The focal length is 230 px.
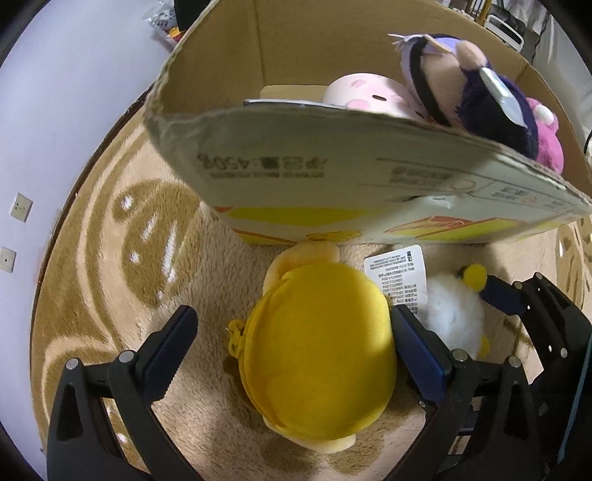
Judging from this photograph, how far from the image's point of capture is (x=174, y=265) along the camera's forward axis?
0.453 ft

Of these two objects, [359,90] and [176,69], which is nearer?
[176,69]

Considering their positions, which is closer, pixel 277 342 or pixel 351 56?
pixel 277 342

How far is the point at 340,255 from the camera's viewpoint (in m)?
0.14

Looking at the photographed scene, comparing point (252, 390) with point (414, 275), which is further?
point (414, 275)

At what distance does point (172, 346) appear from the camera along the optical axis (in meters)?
0.08

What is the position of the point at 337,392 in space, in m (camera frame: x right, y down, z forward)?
(0.018, 0.060, 0.076)

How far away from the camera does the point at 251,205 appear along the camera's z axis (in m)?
0.07

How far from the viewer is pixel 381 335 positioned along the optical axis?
0.09 meters

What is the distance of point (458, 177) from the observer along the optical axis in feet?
0.14

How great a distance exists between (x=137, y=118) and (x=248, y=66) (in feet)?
0.57

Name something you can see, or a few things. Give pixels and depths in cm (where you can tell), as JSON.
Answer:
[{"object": "rug", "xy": [111, 259], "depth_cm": 14.2}, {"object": "yellow plush", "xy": [318, 355], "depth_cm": 8.2}, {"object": "printed cardboard box", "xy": [333, 174], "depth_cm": 4.8}, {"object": "purple-haired plush doll", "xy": [477, 92]}]

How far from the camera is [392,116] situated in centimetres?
2.9

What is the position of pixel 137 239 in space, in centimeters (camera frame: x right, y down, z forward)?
(-11.9, -0.1, 14.6)

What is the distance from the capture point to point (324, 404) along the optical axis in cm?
7.4

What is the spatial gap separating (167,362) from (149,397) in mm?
19

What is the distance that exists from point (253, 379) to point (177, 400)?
79mm

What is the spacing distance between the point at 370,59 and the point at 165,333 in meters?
0.22
